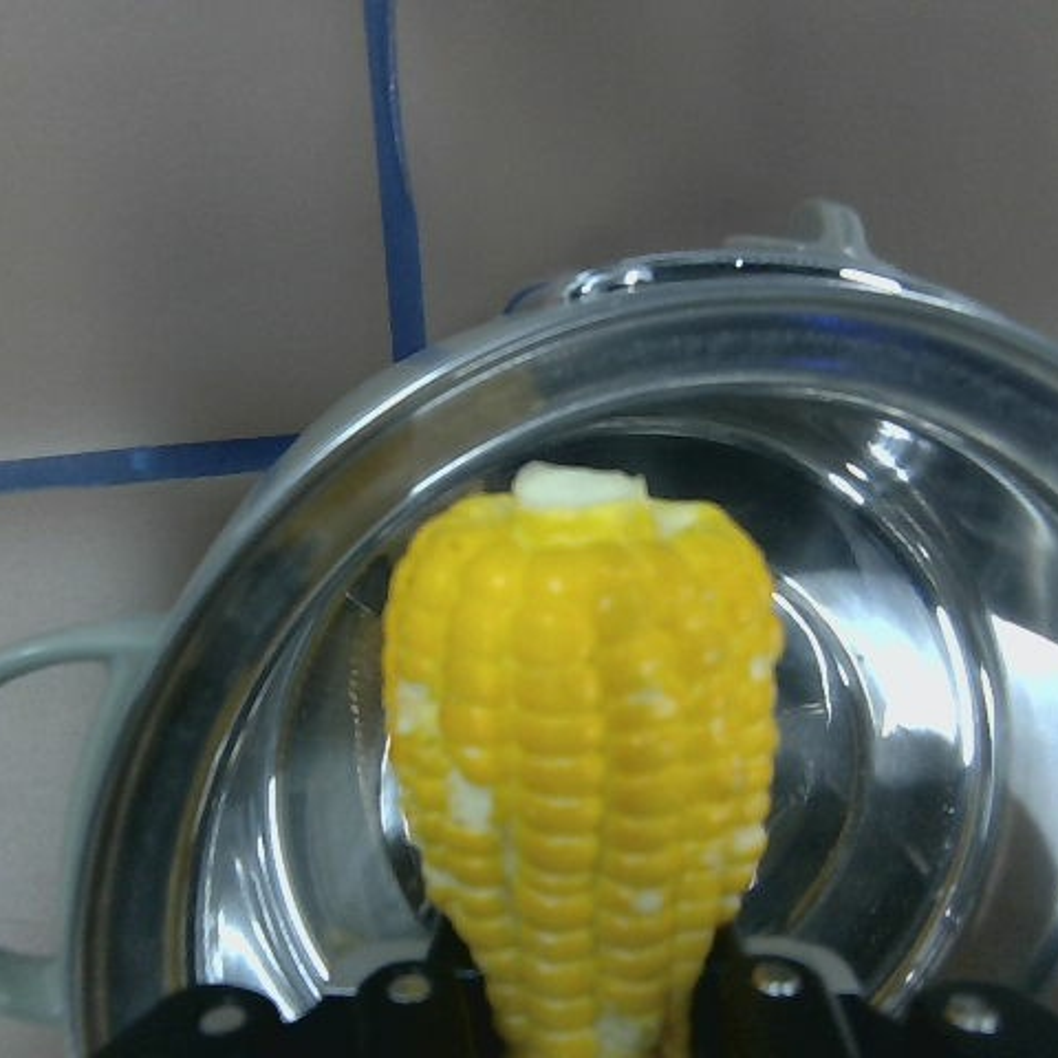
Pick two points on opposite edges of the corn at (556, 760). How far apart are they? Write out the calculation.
Actual size ≈ 4.9 cm
Edges: (391, 760), (772, 760)
Size in the image = 772 − 391 = 381 px
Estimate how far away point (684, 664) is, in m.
0.120
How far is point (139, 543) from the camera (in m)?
0.285
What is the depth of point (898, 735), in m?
0.263
